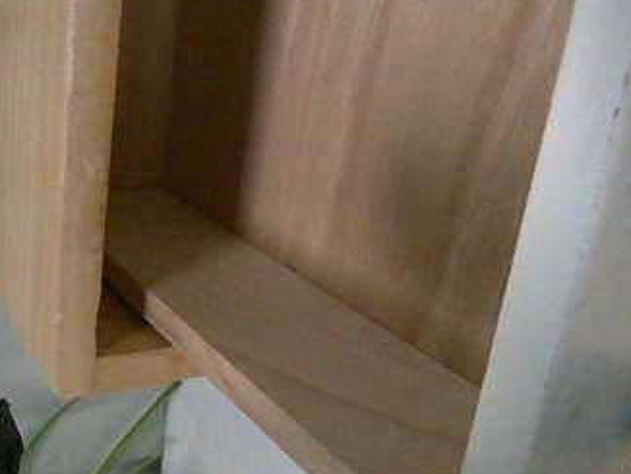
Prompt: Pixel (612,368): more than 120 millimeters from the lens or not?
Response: No.

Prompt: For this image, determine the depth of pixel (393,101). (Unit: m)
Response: 0.207 meters.

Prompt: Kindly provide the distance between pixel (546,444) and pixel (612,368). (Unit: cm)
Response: 1.2 centimeters.

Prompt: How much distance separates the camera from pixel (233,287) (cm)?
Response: 22.8 centimeters.

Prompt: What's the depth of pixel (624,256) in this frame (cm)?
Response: 8.7 centimeters.

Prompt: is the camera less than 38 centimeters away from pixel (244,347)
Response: Yes.

